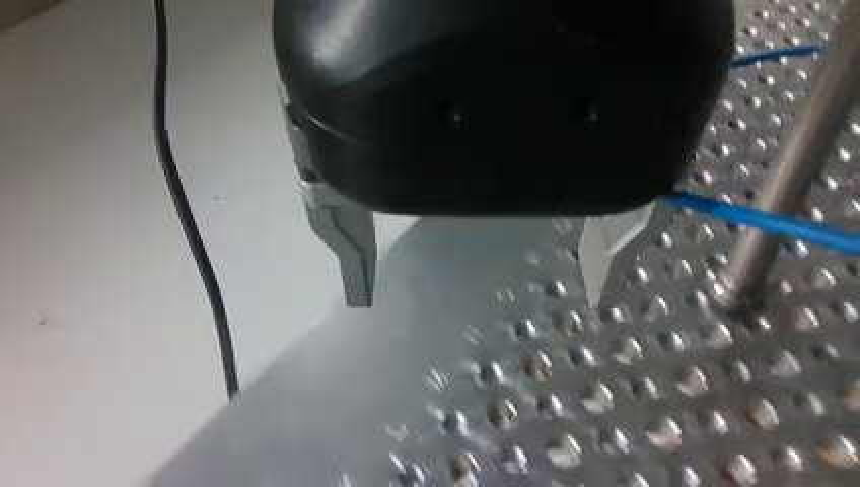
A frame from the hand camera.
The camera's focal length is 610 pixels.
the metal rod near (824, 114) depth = 14.7 cm
